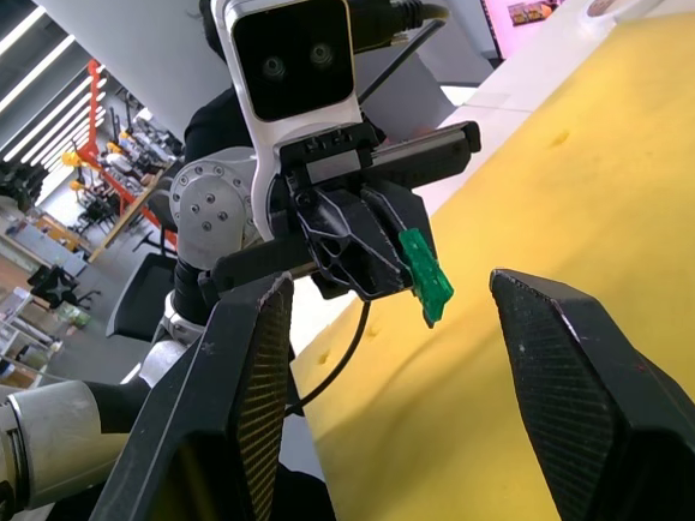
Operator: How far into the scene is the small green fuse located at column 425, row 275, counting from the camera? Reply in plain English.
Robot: The small green fuse located at column 425, row 275 is at a depth of 4.3in.
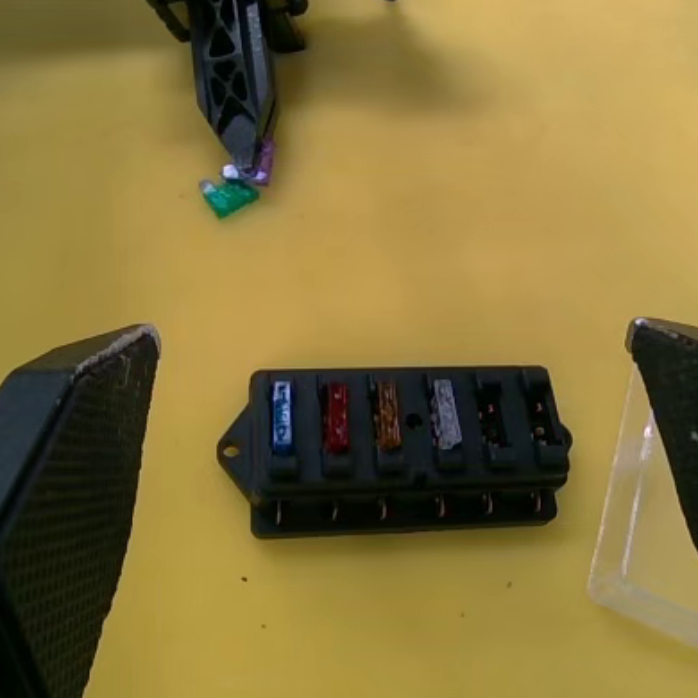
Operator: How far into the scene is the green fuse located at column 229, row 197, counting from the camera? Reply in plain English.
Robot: The green fuse located at column 229, row 197 is at a depth of 9.8in.
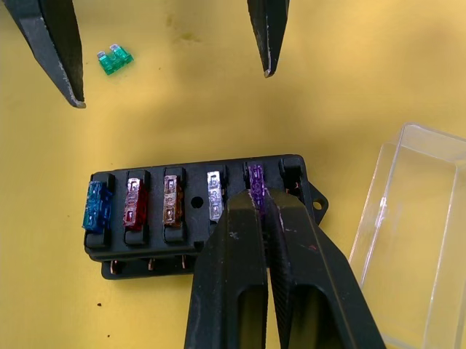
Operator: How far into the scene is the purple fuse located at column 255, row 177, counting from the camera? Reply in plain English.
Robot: The purple fuse located at column 255, row 177 is at a depth of 4.2in.
